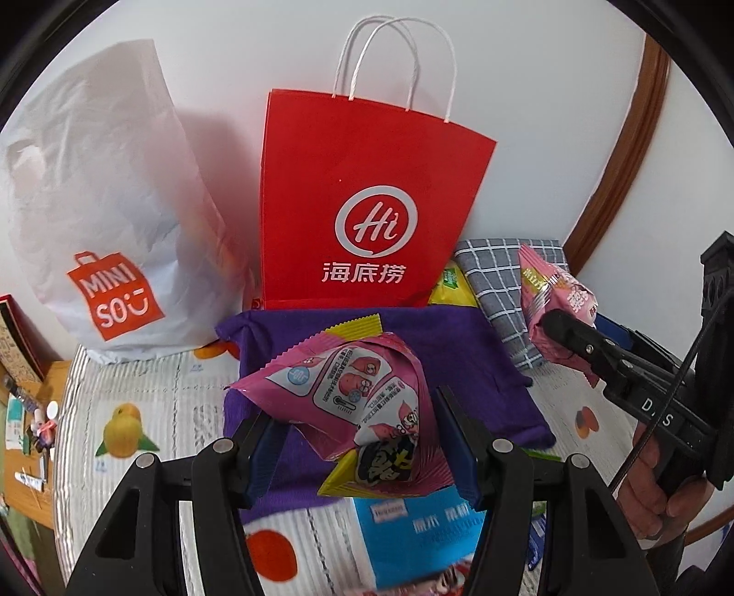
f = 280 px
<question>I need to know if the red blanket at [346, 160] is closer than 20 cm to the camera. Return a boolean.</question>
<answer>I can't spot any red blanket.</answer>
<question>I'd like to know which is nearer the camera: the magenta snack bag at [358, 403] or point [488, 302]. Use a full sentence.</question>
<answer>Between the magenta snack bag at [358, 403] and point [488, 302], the lens is nearest to the magenta snack bag at [358, 403].</answer>
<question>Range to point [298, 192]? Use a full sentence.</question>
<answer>From the viewpoint of this photo, point [298, 192] is 22.2 cm away.</answer>
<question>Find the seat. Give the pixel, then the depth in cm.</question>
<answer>I can't see the seat here.</answer>
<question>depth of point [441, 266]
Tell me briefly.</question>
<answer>Measured from the camera, point [441, 266] is 34.0 cm away.</answer>
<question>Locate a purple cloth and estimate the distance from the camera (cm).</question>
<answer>[468, 362], 36.3 cm</answer>
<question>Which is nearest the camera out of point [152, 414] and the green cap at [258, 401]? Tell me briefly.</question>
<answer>I don't see a green cap.</answer>
